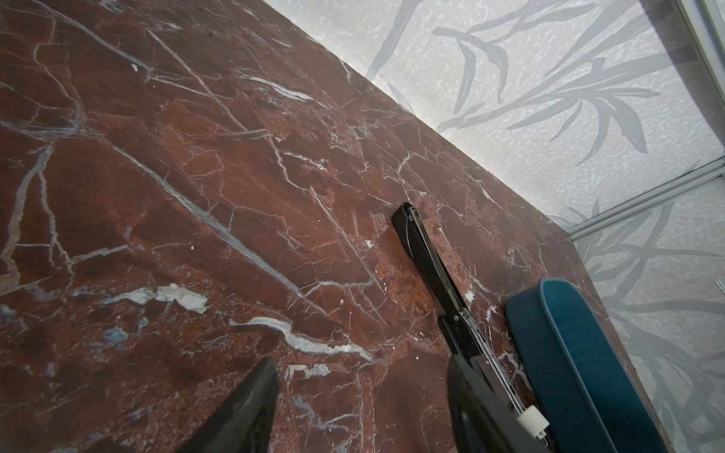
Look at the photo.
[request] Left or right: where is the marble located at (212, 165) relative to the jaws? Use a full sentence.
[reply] Measured against the claw, the marble located at (212, 165) lies left.
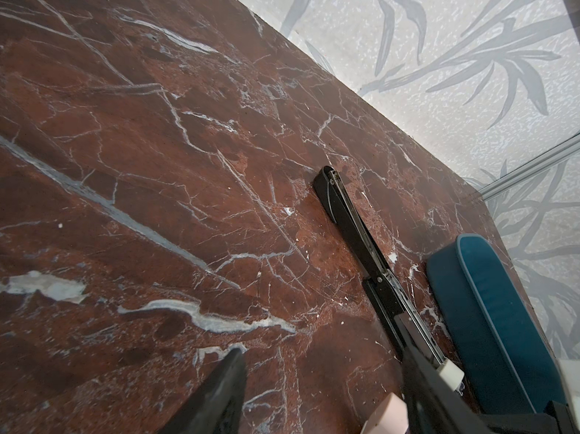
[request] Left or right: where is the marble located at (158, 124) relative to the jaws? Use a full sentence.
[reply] Measured against the claw, the marble located at (158, 124) lies left.
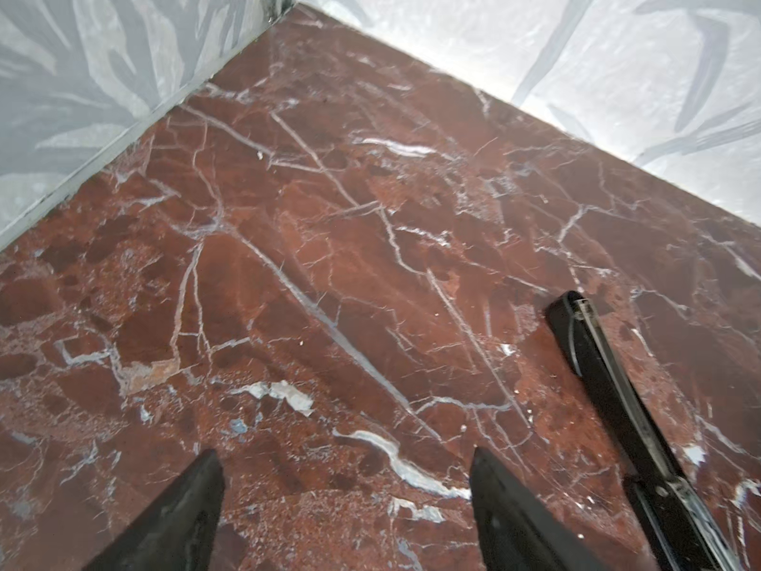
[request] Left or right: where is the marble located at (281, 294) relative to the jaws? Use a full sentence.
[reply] Measured against the claw, the marble located at (281, 294) lies left.
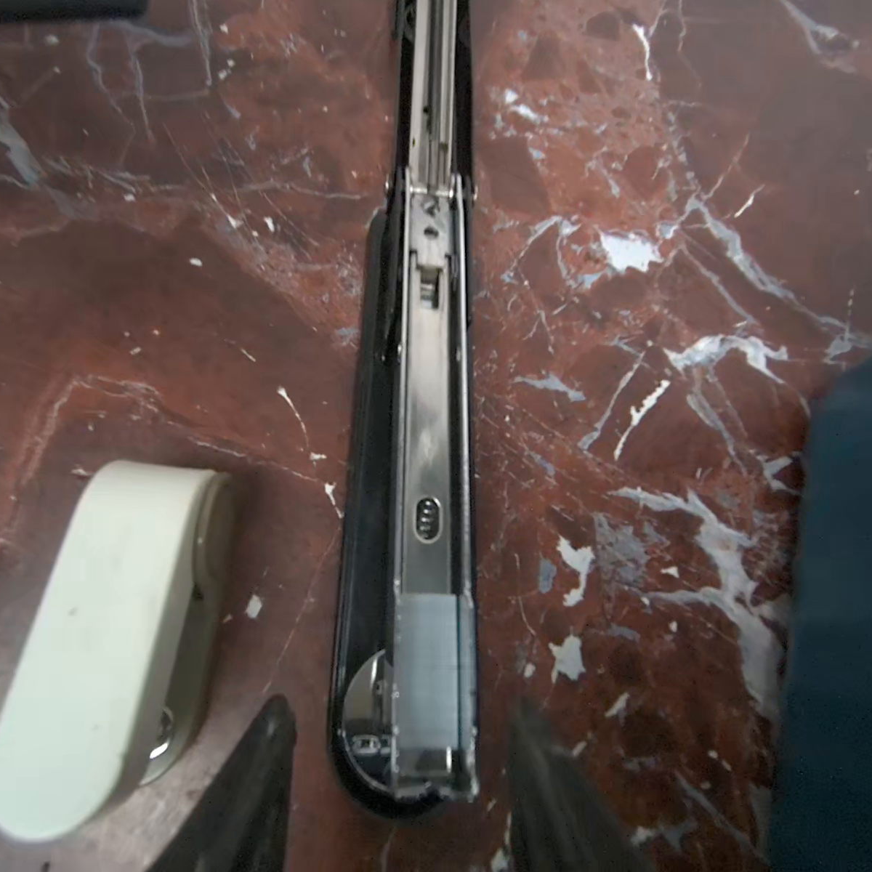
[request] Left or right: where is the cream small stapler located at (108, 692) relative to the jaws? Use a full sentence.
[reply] Measured against the claw, the cream small stapler located at (108, 692) lies left.
